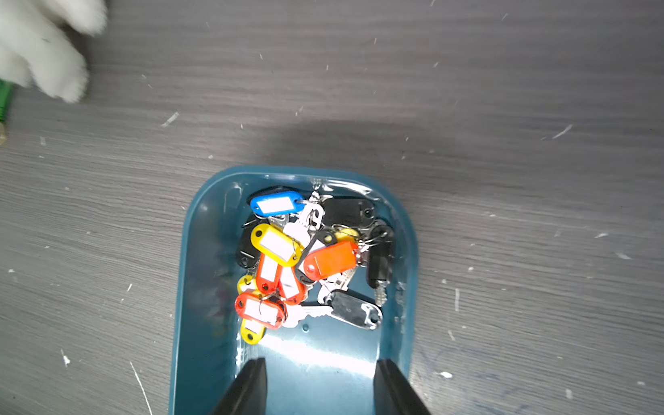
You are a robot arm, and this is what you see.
Which lies at the greater depth: the surface at (85, 15) or the surface at (182, 310)? surface at (85, 15)
what depth is the surface at (452, 121) at
(Unit: centimeters) Roughly is fine. 21
is the surface at (611, 139) closer than 30 centimeters to the camera
(Y/N) Y.
If I'm looking through this camera, how far away is the surface at (470, 39) (centimeters)? Roughly is fine. 21
what depth is the surface at (554, 294) at
(Unit: centimeters) Roughly is fine. 19
Could you work out the distance between the surface at (85, 15) and the surface at (182, 310) (centimeters)? Roughly is fine. 30
